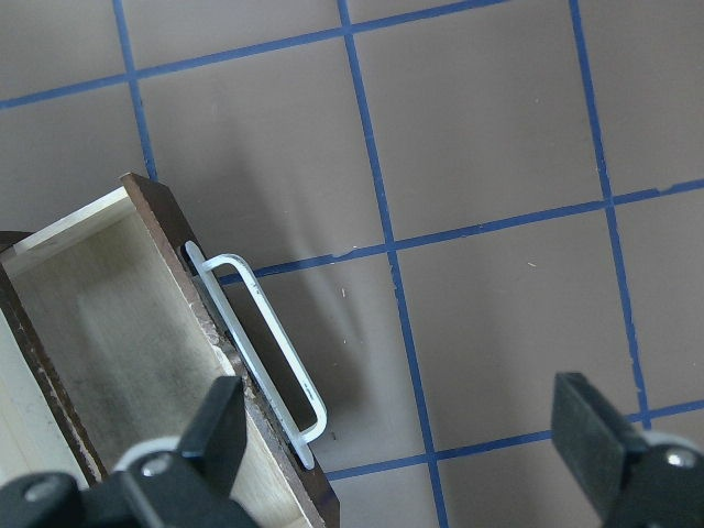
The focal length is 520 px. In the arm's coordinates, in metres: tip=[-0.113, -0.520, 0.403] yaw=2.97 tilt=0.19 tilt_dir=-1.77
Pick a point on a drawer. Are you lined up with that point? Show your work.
Drawer: at (113, 345)
Where the gripper would land: (379, 291)
Gap right in the picture ≈ -0.244 m
Gap up in the picture ≈ -0.039 m
Picture right, in the arm's axes = (cos(yaw), sin(yaw)) = (cos(2.97), sin(2.97)) = (-0.985, 0.171)
Picture up, in the arm's axes = (-sin(yaw), cos(yaw)) = (-0.171, -0.985)
Move = gap right * picture right + gap up * picture up = -0.244 * (-0.985, 0.171) + (-0.039) * (-0.171, -0.985) = (0.247, -0.003) m
Goal = tip + move = (-0.113, -0.520) + (0.247, -0.003) = (0.134, -0.523) m
Distance to move = sqrt(0.247^2 + (-0.003)^2) = 0.247 m
Lined up (within 0.02 m)? 0.247 >= 0.02, so no
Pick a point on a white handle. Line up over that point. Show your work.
White handle: at (299, 437)
Where the gripper would land: (379, 291)
Gap right in the picture ≈ -0.066 m
Gap up in the picture ≈ -0.104 m
Picture right, in the arm's axes = (cos(yaw), sin(yaw)) = (cos(2.97), sin(2.97)) = (-0.985, 0.171)
Picture up, in the arm's axes = (-sin(yaw), cos(yaw)) = (-0.171, -0.985)
Move = gap right * picture right + gap up * picture up = -0.066 * (-0.985, 0.171) + (-0.104) * (-0.171, -0.985) = (0.083, 0.091) m
Goal = tip + move = (-0.113, -0.520) + (0.083, 0.091) = (-0.030, -0.429) m
Distance to move = sqrt(0.083^2 + 0.091^2) = 0.123 m
Lined up to begin with (within 0.02 m)? 0.123 >= 0.02, so no
